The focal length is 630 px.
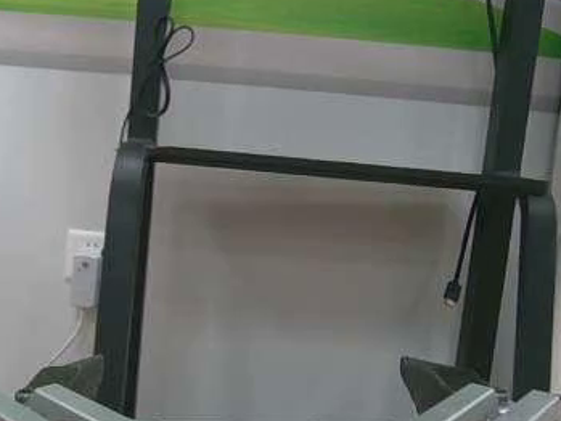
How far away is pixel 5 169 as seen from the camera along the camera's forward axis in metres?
0.995

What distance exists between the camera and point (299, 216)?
1037 millimetres

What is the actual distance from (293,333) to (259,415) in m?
0.156

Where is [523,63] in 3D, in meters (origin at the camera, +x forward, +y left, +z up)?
(0.917, -0.337, 0.205)

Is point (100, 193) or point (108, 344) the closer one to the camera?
point (108, 344)

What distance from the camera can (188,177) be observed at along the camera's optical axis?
1014 millimetres

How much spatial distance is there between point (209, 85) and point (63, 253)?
36.6cm

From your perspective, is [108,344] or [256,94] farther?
[256,94]

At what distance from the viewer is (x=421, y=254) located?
1060 mm

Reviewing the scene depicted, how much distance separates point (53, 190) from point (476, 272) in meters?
0.672

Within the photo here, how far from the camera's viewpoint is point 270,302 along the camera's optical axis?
105.0 cm

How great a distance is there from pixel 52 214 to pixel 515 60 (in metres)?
0.743

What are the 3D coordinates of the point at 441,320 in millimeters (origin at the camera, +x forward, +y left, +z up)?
(1074, -265, -185)

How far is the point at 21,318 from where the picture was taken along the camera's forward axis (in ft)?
3.354

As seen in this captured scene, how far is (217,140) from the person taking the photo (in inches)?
39.84

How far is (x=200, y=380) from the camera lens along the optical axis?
3.462 ft

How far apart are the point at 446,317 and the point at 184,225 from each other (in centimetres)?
46.3

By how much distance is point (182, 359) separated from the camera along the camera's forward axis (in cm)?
104.9

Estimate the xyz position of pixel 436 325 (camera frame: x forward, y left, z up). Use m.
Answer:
(1.075, -0.257, -0.193)

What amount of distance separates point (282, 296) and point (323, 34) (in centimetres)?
42.8

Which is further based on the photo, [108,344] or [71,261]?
[71,261]
